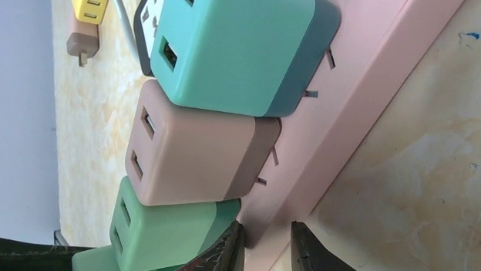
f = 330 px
**Question:** When the yellow plug is moved to the pink power strip, does it go right or left in the photo?
**Answer:** Right.

**Question:** To end up at the yellow plug, does the pink power strip have to move farther from the camera or closer to it?
**Answer:** Farther.

